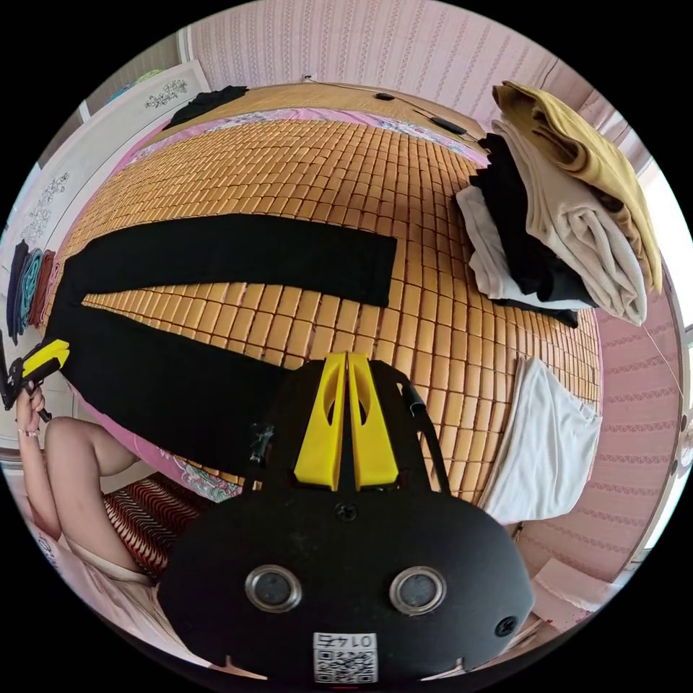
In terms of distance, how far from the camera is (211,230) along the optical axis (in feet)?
0.86

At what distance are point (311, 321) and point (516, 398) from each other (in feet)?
1.05

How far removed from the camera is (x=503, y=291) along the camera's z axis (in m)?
0.24

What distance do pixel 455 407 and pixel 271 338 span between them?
9.96 inches

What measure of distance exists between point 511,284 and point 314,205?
34.5 centimetres

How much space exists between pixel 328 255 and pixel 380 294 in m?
0.09

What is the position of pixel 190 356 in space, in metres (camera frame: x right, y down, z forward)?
(-0.209, 0.003, 0.221)

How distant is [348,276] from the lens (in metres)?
0.26

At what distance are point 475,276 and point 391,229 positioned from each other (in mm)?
162

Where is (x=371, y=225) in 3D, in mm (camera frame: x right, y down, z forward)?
(37, -210, 290)

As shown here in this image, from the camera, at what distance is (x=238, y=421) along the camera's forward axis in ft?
0.70

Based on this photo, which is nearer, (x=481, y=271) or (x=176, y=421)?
(x=176, y=421)

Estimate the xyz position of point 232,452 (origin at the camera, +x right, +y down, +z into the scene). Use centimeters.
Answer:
(-14.2, 12.0, 20.6)

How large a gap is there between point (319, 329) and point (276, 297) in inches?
2.90

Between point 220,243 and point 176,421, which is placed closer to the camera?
point 176,421

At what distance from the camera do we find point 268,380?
0.23m

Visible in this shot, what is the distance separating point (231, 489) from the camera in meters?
0.20

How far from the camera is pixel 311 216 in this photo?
28.6 centimetres

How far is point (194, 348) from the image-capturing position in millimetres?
224

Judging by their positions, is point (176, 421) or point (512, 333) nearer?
point (176, 421)

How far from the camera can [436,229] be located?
0.991ft
